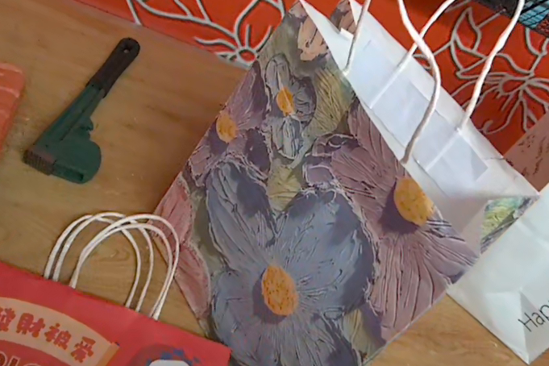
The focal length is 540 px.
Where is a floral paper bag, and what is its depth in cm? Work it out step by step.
Pixel: (322, 251)
Edge pixels: (218, 115), (375, 352)
Apparent size = sqrt((375 - 218)^2 + (352 - 115)^2) = 284 px
True size: about 20.4 cm
Distance from the camera = focal length * true size / apparent size = 540 * 20.4 / 284 = 38.8 cm
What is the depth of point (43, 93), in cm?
57.2
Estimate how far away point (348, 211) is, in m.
0.361
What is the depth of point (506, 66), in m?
0.874
